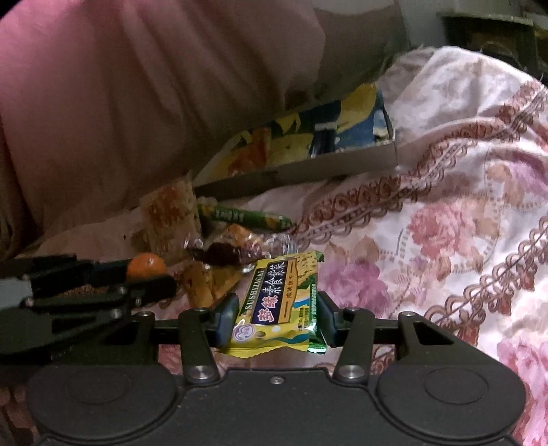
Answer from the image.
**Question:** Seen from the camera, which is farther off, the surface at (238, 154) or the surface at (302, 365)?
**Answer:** surface at (238, 154)

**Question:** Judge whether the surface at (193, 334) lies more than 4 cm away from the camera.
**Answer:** yes

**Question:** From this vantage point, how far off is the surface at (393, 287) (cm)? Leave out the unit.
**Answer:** 20.6

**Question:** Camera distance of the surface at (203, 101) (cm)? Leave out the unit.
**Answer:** 48.4

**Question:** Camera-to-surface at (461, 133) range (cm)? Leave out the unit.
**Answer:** 27.3

